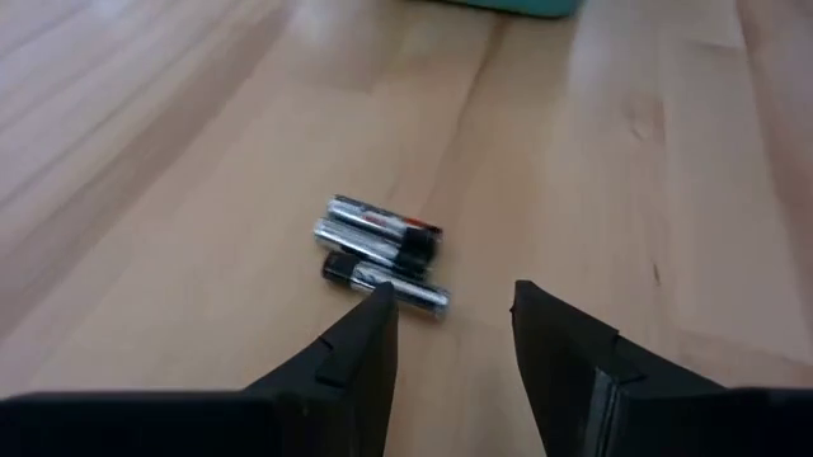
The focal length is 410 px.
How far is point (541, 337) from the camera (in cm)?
8.3
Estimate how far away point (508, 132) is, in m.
0.187
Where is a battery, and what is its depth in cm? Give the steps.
Pixel: (357, 273)
Endpoints: (324, 262), (449, 304)
Span in pixels = √((449 − 324)² + (304 − 262)²) = 132 px
Physical span ≈ 4.4 cm
Depth = focal length × physical span / span in pixels = 410 × 4.4 / 132 = 13.7 cm
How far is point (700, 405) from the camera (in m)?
0.042
